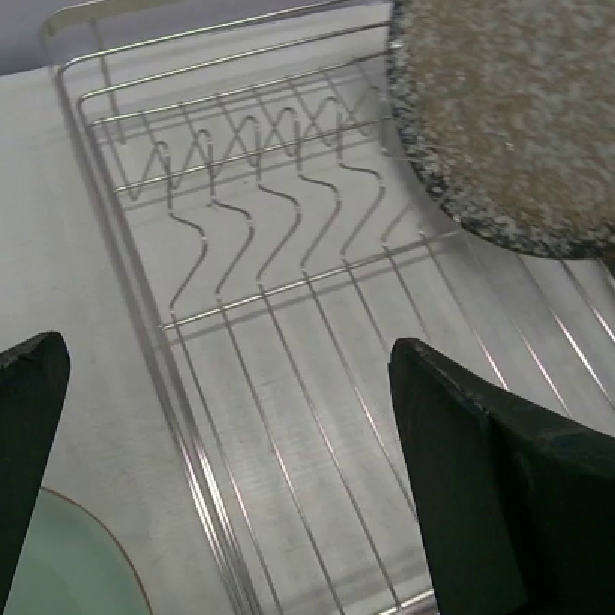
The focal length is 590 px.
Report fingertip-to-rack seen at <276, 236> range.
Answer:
Around 28.7 cm
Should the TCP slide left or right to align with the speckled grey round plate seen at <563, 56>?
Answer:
Right
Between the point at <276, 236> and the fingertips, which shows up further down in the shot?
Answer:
The fingertips
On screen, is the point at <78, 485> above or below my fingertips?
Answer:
Below
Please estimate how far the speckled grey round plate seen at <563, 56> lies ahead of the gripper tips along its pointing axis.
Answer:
Around 24.4 cm
